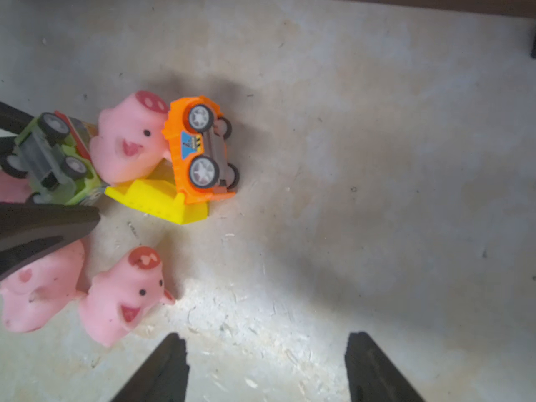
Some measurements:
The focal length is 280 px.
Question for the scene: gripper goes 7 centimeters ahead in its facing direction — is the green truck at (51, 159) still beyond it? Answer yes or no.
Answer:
No.
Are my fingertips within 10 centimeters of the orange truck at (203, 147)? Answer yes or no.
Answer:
Yes.
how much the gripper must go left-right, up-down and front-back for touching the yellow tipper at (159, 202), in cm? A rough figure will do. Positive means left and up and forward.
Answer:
5, 2, 4
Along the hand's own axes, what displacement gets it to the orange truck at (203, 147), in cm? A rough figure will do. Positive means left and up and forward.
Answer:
3, 4, 5
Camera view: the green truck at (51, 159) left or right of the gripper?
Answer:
left
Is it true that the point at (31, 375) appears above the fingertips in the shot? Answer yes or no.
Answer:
No.
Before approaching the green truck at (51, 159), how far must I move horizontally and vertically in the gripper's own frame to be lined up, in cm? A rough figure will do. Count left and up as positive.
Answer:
10, 4
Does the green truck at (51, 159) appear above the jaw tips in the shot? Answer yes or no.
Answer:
Yes.
